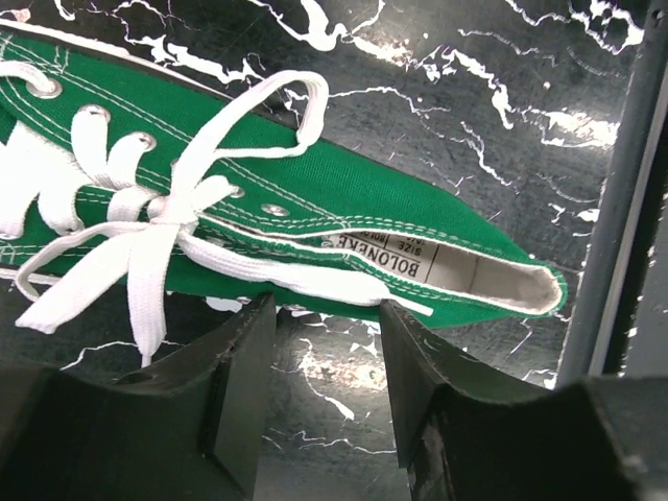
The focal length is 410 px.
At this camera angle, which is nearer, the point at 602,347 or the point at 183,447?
the point at 183,447

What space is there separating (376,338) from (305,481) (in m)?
0.080

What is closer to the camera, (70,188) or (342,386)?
(70,188)

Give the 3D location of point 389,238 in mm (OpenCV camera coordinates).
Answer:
(25, -7, 185)

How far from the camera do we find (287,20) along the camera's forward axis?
186 millimetres

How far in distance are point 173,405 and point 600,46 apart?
277mm

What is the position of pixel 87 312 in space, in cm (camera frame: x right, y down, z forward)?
(-10.8, 2.5, 17.5)

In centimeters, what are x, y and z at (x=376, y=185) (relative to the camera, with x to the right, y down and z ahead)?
(1.6, -2.6, 15.6)

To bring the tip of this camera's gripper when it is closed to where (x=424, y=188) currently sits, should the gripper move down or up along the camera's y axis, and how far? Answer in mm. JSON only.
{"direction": "up", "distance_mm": 46}

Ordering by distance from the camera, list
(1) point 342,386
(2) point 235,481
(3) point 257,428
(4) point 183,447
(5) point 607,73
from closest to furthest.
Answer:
(4) point 183,447
(2) point 235,481
(3) point 257,428
(1) point 342,386
(5) point 607,73

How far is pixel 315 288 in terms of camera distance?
0.136 metres

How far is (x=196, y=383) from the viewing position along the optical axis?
0.213 ft

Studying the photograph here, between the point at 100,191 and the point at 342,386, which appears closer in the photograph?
the point at 100,191

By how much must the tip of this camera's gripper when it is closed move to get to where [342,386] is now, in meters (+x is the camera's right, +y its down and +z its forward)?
(0.006, 0.047, 0.056)

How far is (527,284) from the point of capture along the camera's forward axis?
14.3 centimetres

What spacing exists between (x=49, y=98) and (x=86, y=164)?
0.090ft

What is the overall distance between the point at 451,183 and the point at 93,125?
160 millimetres

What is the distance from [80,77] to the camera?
13.8 cm

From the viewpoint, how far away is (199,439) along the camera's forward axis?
65 millimetres

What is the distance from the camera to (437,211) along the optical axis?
0.157 metres

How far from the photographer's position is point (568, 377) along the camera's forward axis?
239mm

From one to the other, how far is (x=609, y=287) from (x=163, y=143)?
0.255 meters

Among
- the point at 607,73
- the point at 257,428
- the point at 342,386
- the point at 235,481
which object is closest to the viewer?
the point at 235,481

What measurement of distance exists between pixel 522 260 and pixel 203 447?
12.0 cm

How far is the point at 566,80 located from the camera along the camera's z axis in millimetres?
222

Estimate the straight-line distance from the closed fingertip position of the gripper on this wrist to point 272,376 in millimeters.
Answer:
68

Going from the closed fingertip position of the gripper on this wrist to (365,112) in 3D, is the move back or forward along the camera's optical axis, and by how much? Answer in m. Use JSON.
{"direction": "forward", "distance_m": 0.048}
